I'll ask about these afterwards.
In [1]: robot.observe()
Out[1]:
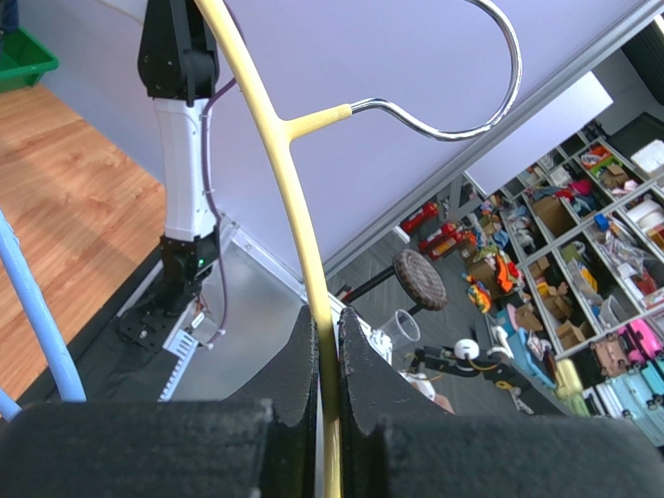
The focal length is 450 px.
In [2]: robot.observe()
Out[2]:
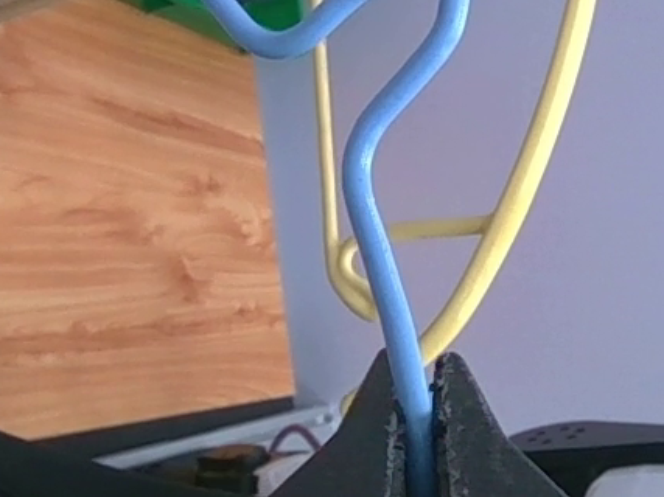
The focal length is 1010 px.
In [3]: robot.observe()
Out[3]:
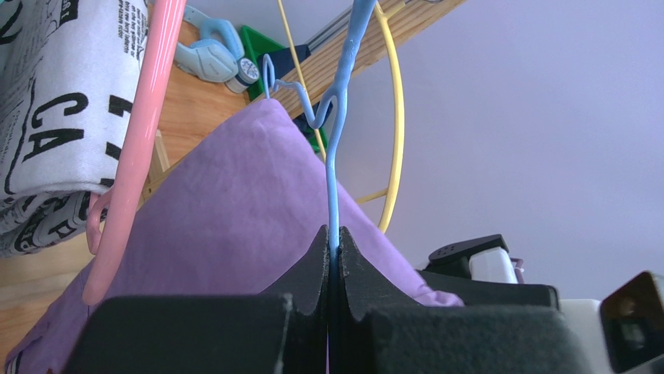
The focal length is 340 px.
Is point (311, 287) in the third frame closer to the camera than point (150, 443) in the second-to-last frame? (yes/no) yes
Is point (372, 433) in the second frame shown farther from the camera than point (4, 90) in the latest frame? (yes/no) no
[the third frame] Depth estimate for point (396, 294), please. 8 centimetres
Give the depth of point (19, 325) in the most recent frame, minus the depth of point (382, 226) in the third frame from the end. -54 centimetres
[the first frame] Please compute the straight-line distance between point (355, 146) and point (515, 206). 540 centimetres
